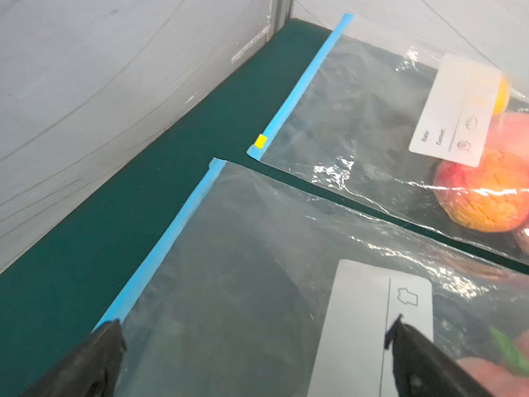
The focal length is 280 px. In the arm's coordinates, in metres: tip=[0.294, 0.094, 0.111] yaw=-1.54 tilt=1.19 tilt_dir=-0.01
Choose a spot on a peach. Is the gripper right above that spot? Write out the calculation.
Peach: pixel (485, 197)
Where the gripper would land: (243, 384)
Offset right in the picture ≈ 0.181 m
Offset up in the picture ≈ 0.108 m
Picture right, in the arm's axes = (cos(yaw), sin(yaw)) = (cos(-1.54), sin(-1.54)) = (0.031, -1.000)
Picture up, in the arm's axes = (-sin(yaw), cos(yaw)) = (1.000, 0.031)
Move = offset right × picture right + offset up × picture up = 0.181 × (0.031, -1.000) + 0.108 × (1.000, 0.031) = (0.114, -0.178) m
New position = tip + move = (0.294, 0.094) + (0.114, -0.178) = (0.408, -0.084) m
Length of the move = √(0.114² + (-0.178)²) = 0.211 m
Lined up (within 0.02 m)? 0.211 ≥ 0.02, so no
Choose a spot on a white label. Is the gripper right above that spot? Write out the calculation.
White label: pixel (449, 136)
Where the gripper would land: (243, 384)
Offset right in the picture ≈ 0.168 m
Offset up in the picture ≈ 0.159 m
Picture right, in the arm's axes = (cos(yaw), sin(yaw)) = (cos(-1.54), sin(-1.54)) = (0.031, -1.000)
Picture up, in the arm's axes = (-sin(yaw), cos(yaw)) = (1.000, 0.031)
Move = offset right × picture right + offset up × picture up = 0.168 × (0.031, -1.000) + 0.159 × (1.000, 0.031) = (0.164, -0.163) m
New position = tip + move = (0.294, 0.094) + (0.164, -0.163) = (0.458, -0.069) m
Length of the move = √(0.164² + (-0.163)²) = 0.231 m
Lined up (within 0.02 m)? 0.231 ≥ 0.02, so no
